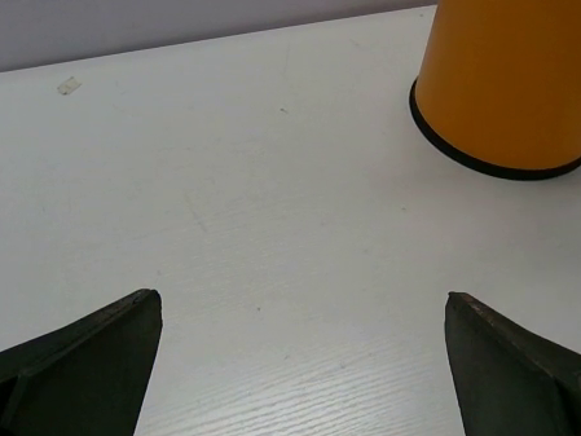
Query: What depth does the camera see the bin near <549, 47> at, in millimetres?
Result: Its depth is about 444 millimetres.
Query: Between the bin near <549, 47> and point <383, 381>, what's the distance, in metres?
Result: Approximately 0.328 metres.
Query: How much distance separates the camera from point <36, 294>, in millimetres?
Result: Looks like 464 millimetres.
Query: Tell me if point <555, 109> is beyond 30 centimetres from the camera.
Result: yes
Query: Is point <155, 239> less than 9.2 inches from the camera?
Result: no
